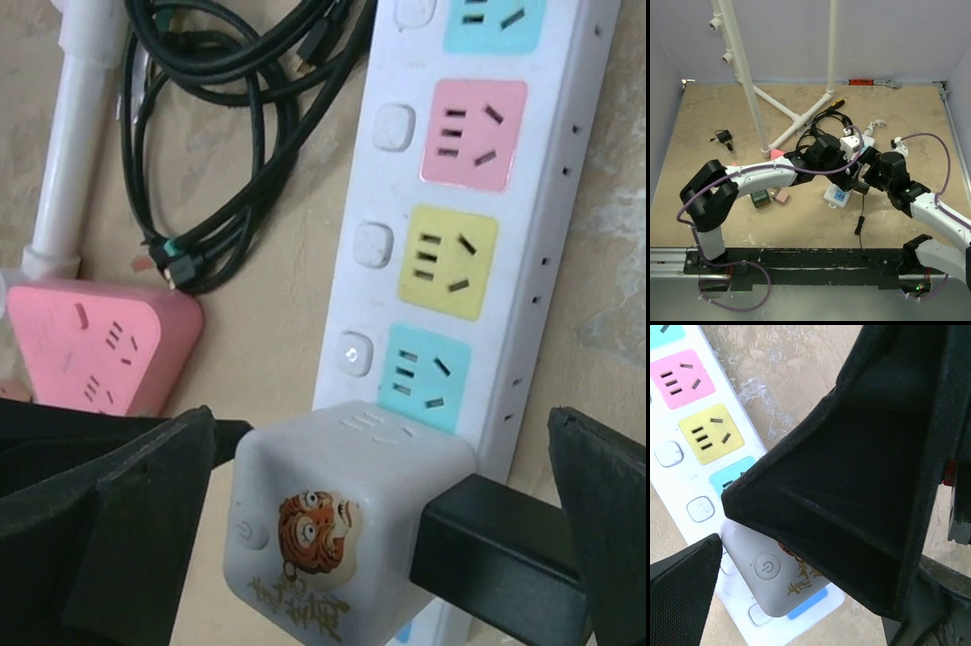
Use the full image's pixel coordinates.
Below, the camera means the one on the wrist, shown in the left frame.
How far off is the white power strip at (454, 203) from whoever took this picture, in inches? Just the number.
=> 7.3
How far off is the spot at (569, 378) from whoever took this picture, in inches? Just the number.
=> 7.7
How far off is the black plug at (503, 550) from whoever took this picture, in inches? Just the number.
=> 5.5
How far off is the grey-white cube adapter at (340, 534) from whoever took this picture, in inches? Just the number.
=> 6.0
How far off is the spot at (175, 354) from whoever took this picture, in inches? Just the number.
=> 13.0
